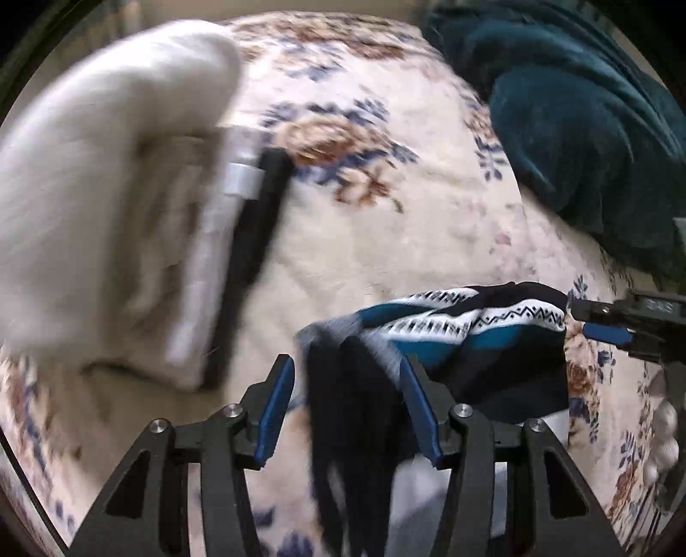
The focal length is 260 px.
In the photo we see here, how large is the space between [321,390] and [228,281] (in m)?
0.096

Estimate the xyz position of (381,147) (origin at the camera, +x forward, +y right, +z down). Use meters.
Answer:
(0.251, 0.040, -0.156)

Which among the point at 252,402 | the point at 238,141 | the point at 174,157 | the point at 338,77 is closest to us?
the point at 252,402

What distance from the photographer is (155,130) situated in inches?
3.78

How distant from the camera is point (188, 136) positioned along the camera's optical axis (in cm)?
11.8

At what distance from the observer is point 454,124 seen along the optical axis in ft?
0.947

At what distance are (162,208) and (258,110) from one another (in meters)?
0.242

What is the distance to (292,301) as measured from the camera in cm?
19.4

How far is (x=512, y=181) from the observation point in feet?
0.849

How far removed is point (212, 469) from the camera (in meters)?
0.048

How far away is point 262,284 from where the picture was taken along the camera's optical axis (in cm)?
19.6

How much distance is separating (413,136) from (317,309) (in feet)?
0.783

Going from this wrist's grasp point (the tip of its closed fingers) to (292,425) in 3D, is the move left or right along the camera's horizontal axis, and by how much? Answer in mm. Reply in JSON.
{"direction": "left", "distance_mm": 35}

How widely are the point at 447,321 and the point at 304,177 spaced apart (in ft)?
0.585

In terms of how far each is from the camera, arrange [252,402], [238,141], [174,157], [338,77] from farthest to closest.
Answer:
[338,77]
[238,141]
[174,157]
[252,402]

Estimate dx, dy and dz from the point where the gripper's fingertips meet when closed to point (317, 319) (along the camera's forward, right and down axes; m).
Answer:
(0.060, -0.020, -0.013)

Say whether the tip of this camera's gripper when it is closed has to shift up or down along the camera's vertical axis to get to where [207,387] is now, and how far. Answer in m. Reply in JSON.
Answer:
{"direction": "down", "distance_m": 0.034}

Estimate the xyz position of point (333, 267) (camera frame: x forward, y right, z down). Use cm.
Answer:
(20.4, -0.9, -1.8)

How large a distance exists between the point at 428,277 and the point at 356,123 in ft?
0.664

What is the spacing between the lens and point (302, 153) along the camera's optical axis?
23.5 centimetres

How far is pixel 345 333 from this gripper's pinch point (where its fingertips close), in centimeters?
3.8

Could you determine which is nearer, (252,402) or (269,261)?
(252,402)

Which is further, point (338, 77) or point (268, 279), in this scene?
point (338, 77)

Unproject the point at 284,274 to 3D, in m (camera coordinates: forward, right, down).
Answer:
(0.200, -0.048, -0.012)

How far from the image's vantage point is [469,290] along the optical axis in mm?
194

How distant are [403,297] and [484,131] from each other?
1.004ft

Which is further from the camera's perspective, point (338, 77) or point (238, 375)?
point (338, 77)
